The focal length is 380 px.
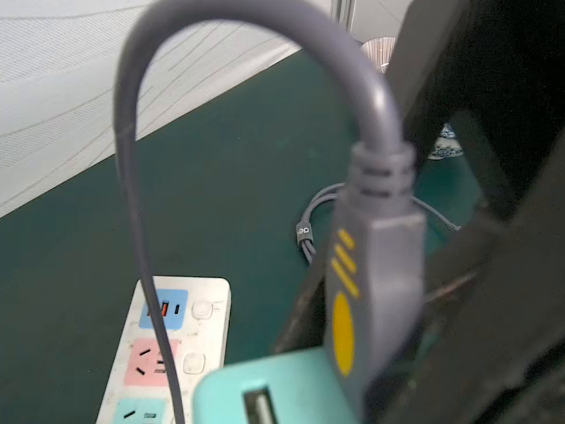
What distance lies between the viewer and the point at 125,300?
348 millimetres

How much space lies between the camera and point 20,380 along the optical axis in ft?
0.98

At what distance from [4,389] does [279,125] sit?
0.40 metres

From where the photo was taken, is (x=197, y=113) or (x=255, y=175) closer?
(x=255, y=175)

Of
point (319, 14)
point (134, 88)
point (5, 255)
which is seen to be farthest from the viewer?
point (5, 255)

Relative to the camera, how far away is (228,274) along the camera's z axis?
14.55 inches

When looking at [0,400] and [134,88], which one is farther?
[0,400]

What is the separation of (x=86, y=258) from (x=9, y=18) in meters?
0.21

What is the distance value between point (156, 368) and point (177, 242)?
14.0cm

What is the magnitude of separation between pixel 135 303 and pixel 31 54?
0.848ft

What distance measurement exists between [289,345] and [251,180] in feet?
1.25

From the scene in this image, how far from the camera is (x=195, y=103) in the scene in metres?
0.56

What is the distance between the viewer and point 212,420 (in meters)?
0.07

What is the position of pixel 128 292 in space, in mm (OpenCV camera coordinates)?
(-142, 70, 354)

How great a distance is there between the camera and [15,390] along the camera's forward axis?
294mm

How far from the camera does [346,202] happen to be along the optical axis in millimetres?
62

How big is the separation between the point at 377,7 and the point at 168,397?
69.2cm

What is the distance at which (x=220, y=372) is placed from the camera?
75 millimetres

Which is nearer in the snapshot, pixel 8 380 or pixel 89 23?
pixel 8 380

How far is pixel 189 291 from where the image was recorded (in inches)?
12.68

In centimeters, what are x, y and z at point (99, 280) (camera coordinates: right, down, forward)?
(-17.2, 6.1, 36.2)

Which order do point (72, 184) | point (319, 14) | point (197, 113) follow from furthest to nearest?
point (197, 113)
point (72, 184)
point (319, 14)

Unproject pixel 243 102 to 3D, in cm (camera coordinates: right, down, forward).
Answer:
(-5.7, -14.8, 56.8)
